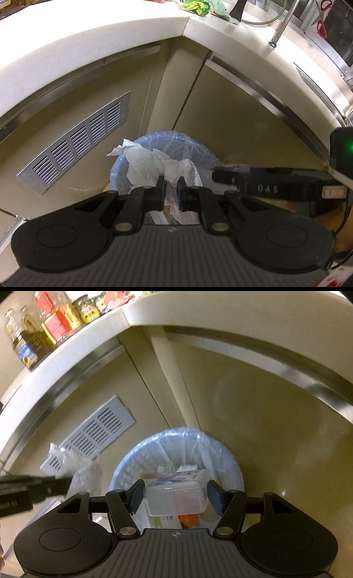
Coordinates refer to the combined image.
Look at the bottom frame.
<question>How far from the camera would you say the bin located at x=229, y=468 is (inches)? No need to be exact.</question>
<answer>Estimated at 10 inches.</answer>
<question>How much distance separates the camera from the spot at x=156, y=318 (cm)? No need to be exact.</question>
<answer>The spot at x=156, y=318 sits about 14 centimetres away.</answer>
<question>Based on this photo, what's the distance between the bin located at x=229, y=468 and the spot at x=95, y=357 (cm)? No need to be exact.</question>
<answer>It's about 29 centimetres.</answer>
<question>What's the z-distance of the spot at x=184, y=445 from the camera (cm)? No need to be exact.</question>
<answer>Somewhere near 34 centimetres.</answer>
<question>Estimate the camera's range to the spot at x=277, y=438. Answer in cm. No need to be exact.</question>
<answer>Maybe 15 centimetres.</answer>
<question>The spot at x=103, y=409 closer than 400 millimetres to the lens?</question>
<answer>Yes</answer>
